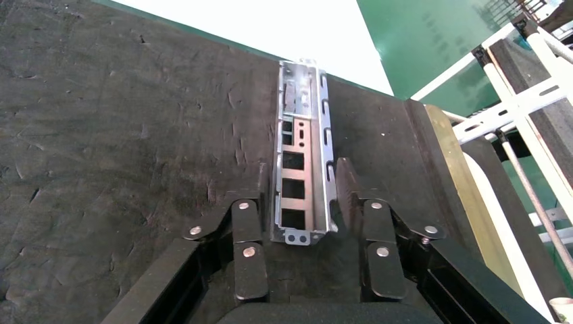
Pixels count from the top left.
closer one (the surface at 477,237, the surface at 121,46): surface at 121,46
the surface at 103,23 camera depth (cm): 18
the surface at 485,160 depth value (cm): 129
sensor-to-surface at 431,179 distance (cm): 28
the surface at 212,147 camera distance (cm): 18
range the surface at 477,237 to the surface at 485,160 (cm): 124
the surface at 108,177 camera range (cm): 14
